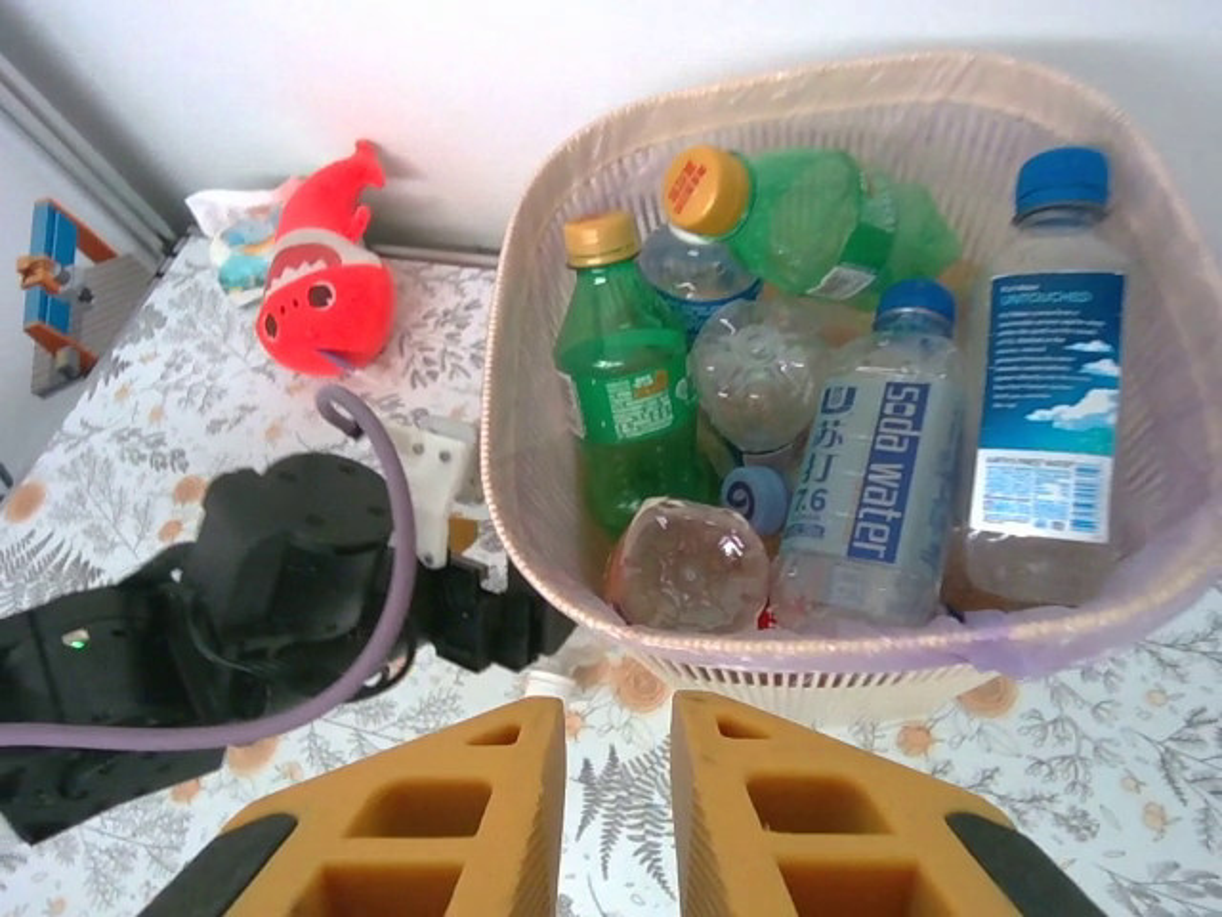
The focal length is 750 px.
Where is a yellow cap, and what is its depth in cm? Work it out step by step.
Position in the image: (707, 186)
Endpoints: (706, 146), (706, 235)
Apparent span = 235 - 146 = 89 px
Real span: about 3.0 cm
Depth = focal length * real span / apparent span = 750 * 3.0 / 89 = 25.3 cm
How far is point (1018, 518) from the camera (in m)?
0.250
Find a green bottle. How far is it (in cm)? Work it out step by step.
Position in the image: (621, 344)
Endpoints: (564, 384), (685, 357)
Apparent span = sqrt((685 - 564)^2 + (384 - 357)^2) = 124 px
Real span: about 5.5 cm
Depth = focal length * real span / apparent span = 750 * 5.5 / 124 = 33.3 cm
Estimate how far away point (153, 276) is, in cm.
87.2
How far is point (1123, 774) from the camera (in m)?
0.432
